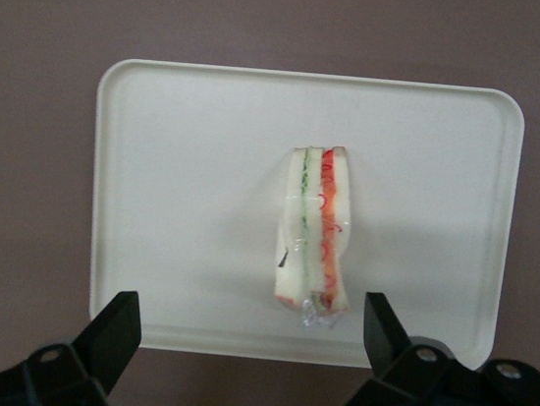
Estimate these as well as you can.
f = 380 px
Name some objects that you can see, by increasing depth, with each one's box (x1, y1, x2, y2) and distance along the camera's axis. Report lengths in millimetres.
- wrapped sandwich: [275, 146, 351, 325]; 298 mm
- white tray: [90, 60, 523, 368]; 347 mm

